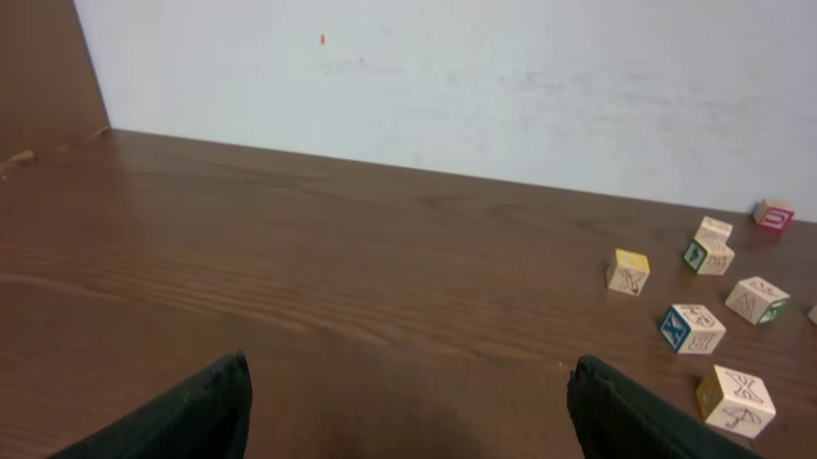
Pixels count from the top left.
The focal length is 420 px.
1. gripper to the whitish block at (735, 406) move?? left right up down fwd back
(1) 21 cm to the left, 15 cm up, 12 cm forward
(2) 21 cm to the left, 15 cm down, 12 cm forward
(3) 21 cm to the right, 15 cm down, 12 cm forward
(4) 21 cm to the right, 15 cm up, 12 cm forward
3
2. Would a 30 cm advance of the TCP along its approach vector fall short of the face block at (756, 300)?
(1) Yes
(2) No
2
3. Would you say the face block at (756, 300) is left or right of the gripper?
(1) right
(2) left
1
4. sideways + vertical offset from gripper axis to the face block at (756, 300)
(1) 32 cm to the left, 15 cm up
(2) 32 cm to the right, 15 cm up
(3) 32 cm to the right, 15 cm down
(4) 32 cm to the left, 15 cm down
3
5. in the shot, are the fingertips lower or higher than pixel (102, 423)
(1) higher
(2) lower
1
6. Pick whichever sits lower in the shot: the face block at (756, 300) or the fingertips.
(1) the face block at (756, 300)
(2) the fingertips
2
